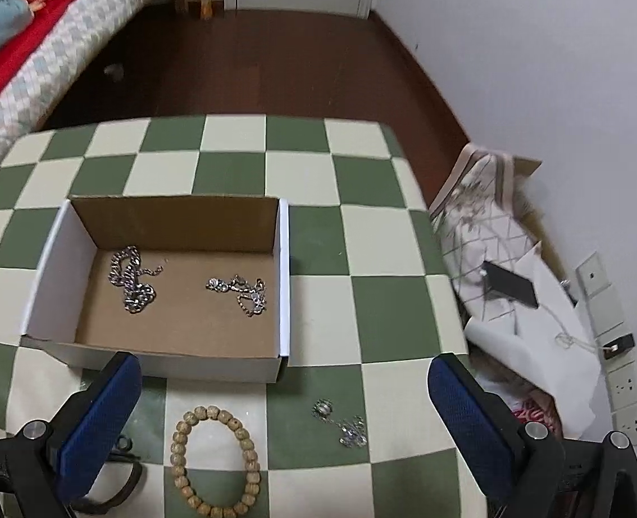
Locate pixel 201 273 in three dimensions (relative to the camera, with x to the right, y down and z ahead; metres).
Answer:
(-0.100, 0.012, 0.287)

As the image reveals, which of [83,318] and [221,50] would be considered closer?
[83,318]

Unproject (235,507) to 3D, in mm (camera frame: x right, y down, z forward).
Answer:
(-53, 173, 191)

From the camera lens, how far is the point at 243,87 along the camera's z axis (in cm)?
121.6

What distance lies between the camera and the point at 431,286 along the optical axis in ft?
1.050

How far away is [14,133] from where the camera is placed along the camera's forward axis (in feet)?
1.255

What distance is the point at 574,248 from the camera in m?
0.681

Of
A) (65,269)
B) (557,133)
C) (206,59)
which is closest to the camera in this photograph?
(65,269)

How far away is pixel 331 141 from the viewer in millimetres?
409

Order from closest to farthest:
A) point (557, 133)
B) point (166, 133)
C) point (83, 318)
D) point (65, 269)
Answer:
point (65, 269), point (83, 318), point (166, 133), point (557, 133)

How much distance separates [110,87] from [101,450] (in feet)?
5.074

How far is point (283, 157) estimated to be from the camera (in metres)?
0.380

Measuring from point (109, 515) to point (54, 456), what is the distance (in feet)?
0.678

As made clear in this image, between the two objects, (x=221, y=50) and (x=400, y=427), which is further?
(x=221, y=50)

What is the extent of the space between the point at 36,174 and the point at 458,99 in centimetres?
133.1

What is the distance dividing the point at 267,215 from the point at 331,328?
10.5cm

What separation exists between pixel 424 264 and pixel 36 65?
2.588ft

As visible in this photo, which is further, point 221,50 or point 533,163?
point 221,50

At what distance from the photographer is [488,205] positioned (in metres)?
0.754

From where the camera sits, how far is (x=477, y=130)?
106.8 cm

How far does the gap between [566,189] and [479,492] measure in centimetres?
77.4

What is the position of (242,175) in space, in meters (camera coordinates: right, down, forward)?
(-0.080, -0.090, 0.356)

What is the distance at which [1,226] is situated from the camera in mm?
270
